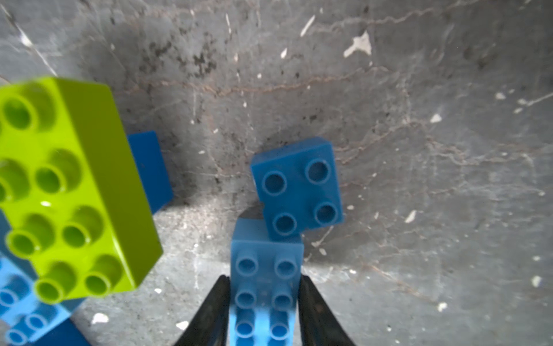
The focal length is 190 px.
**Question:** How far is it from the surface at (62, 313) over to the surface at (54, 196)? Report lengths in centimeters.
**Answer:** They're about 7.9 centimetres apart.

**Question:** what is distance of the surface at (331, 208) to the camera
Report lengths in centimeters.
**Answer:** Around 7.8 centimetres.

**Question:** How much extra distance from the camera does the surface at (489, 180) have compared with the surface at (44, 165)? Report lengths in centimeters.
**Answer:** That's about 4.2 centimetres.

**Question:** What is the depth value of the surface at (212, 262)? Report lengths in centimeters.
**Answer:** Approximately 10.8 centimetres.

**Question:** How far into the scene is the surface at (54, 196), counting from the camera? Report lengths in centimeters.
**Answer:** Somewhere near 5.6 centimetres.

